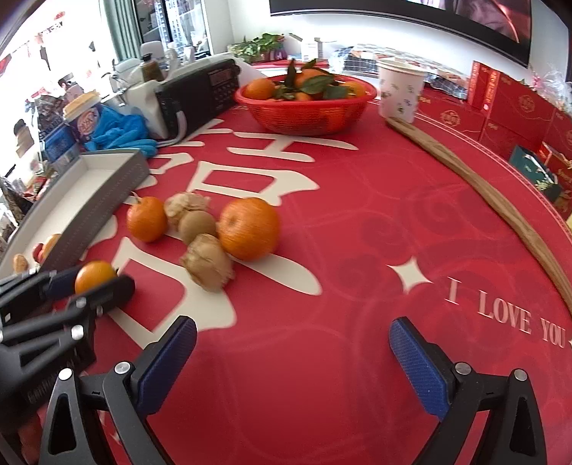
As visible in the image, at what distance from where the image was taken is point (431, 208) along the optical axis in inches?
6.43

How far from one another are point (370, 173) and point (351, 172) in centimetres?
1.7

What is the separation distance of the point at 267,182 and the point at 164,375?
16.3cm

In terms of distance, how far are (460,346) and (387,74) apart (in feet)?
0.993

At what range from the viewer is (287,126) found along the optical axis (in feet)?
0.760

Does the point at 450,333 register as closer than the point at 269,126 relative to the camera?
Yes

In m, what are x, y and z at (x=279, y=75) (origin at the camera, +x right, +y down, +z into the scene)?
(-0.011, -0.235, 0.296)

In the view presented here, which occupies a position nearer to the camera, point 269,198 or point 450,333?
point 450,333

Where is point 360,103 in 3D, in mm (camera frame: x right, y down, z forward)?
(71, -128, 199)

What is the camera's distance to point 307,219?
16.5 centimetres

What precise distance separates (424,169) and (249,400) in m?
0.238

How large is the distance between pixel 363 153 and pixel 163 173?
217 millimetres

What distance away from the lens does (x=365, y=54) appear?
1034mm

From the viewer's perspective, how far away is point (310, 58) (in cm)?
133.1

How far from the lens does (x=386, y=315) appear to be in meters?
0.114

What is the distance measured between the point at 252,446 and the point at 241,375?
38 mm

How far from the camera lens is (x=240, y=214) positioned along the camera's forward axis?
0.419 feet

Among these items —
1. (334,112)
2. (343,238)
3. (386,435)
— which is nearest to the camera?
(386,435)

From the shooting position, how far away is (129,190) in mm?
215

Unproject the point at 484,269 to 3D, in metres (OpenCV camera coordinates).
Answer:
(0.140, 0.023, 0.122)

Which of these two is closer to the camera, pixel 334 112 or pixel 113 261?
pixel 113 261

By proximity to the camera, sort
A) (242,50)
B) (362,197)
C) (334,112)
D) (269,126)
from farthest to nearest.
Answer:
(242,50)
(269,126)
(334,112)
(362,197)

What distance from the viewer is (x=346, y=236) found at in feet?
0.497
